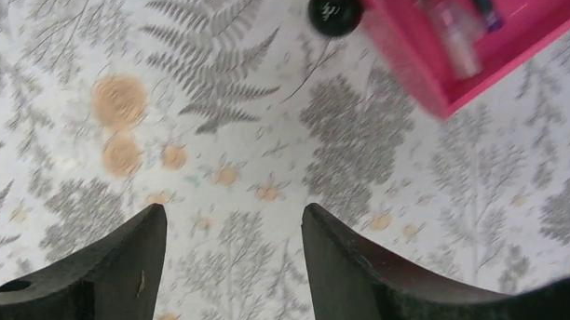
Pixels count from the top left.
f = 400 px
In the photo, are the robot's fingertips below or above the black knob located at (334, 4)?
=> below
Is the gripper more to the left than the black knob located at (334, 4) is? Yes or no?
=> yes
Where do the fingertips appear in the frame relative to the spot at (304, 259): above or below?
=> above
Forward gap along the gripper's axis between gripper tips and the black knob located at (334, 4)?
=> ~12.3cm
